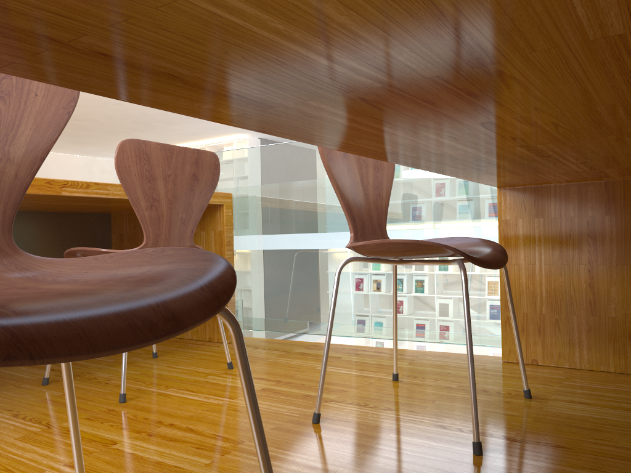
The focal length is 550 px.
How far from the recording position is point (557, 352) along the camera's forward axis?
5.42 feet

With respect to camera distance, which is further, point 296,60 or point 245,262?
point 245,262

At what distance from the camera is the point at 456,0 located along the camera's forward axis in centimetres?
35

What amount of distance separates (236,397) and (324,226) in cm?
86

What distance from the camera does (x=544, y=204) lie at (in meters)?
1.67

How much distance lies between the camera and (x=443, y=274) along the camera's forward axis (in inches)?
74.4

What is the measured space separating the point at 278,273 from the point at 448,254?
1.18 metres

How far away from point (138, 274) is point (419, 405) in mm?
936

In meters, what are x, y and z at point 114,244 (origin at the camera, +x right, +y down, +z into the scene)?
(-0.95, 0.04, 2.57)

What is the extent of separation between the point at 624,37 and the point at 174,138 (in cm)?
1021

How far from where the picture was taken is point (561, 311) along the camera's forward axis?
1.64m

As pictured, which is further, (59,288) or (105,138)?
(105,138)

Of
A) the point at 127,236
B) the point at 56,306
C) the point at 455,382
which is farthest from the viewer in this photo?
the point at 127,236

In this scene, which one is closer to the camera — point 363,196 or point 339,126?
point 339,126

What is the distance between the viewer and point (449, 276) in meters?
1.88

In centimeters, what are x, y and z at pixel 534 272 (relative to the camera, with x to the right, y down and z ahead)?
(68, 11, 169)

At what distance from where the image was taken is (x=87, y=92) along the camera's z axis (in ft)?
1.74

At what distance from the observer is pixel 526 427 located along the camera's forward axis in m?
1.15

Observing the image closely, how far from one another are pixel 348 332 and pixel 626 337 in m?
0.92

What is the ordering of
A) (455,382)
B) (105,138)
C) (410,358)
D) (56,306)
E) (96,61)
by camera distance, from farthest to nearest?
(105,138), (410,358), (455,382), (96,61), (56,306)

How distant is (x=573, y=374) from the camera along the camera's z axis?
5.15 feet

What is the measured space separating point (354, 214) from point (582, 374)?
84 centimetres

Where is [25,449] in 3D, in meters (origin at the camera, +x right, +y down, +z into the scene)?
(-0.58, 0.43, 1.10)
